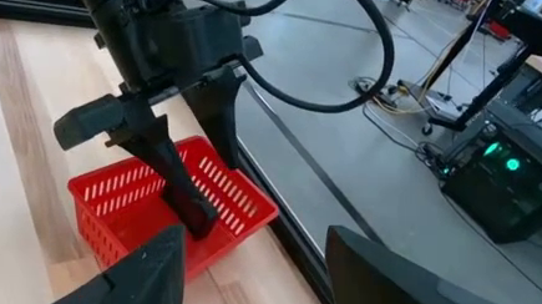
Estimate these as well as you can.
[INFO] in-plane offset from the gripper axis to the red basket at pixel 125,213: left 9.7 centimeters, down 11.2 centimeters
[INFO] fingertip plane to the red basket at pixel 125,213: 24.1 centimeters
